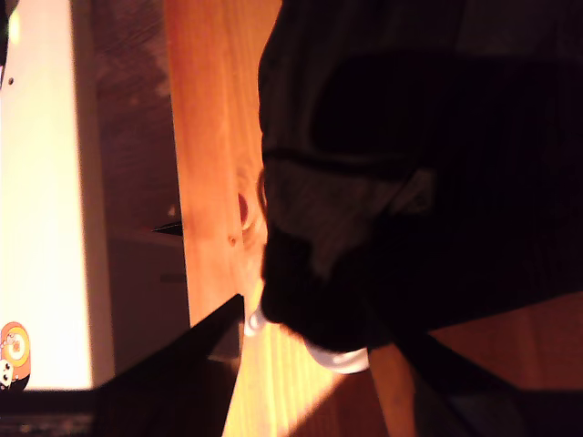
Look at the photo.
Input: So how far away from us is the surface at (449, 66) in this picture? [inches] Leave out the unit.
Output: 7.7
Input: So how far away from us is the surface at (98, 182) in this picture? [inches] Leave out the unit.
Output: 11.5
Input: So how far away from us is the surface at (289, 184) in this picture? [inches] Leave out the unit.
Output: 8.8
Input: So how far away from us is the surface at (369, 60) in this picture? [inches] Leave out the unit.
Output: 8.3
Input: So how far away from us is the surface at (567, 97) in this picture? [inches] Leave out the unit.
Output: 6.9
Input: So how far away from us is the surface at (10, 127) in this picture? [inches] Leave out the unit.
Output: 12.3
